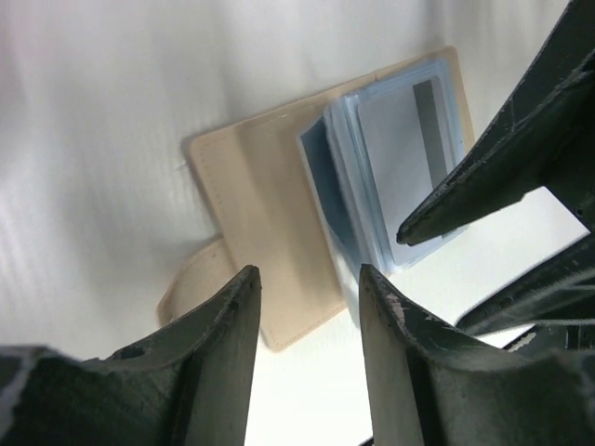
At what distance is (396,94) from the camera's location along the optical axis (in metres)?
0.196

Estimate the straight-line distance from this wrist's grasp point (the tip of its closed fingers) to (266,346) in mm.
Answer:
57

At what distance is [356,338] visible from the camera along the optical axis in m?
0.216

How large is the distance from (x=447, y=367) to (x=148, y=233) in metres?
0.126

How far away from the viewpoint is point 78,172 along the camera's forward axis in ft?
0.457

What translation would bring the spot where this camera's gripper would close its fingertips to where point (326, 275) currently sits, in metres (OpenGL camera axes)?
(0.010, -0.007, -0.050)

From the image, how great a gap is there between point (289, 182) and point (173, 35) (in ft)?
0.240

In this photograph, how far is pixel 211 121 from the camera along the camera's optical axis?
0.524ft

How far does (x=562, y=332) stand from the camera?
336mm

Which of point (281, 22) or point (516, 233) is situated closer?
point (281, 22)

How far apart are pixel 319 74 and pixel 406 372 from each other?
0.145 m

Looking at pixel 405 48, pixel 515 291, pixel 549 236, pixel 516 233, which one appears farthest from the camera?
pixel 549 236

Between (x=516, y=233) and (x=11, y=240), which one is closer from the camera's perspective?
(x=11, y=240)

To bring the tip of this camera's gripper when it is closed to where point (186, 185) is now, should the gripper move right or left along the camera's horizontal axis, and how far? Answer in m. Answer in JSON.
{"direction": "left", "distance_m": 0.047}

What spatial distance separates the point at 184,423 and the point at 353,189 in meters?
0.148

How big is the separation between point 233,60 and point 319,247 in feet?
0.297

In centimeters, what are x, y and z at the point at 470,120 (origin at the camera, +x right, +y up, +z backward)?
(10.5, 6.2, -23.8)

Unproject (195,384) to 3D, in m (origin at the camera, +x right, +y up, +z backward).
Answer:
(-0.017, -0.026, -0.066)

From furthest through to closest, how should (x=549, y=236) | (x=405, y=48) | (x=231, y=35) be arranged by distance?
(x=549, y=236), (x=405, y=48), (x=231, y=35)

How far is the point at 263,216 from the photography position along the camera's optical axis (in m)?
0.176

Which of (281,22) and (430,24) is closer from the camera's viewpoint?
(281,22)

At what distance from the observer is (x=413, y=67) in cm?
20.5

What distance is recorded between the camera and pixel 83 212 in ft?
0.465

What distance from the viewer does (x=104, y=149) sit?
142 millimetres

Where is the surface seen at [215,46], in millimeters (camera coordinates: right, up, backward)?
(-32, 68, -156)

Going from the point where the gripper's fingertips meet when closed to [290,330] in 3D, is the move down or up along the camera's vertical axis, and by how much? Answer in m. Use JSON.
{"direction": "down", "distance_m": 0.032}

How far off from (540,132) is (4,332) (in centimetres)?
19.6
